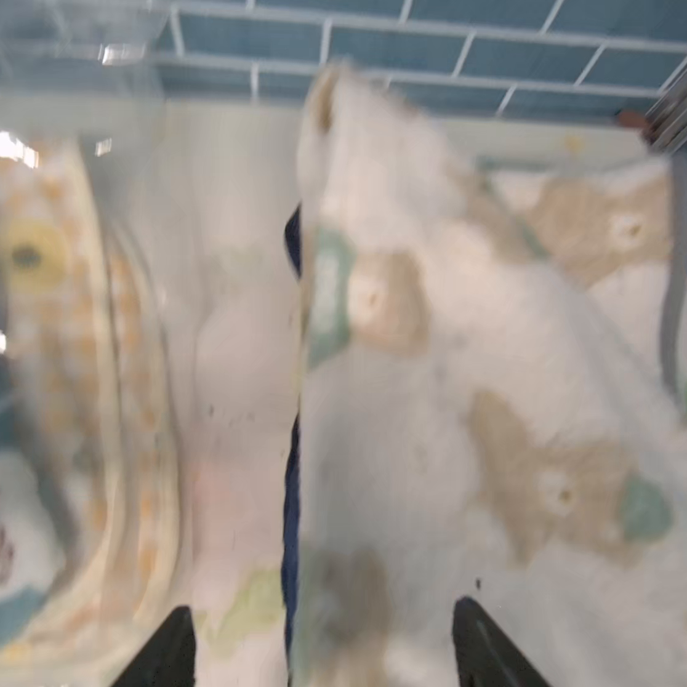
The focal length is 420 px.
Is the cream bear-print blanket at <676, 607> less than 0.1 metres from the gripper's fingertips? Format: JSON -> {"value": false}
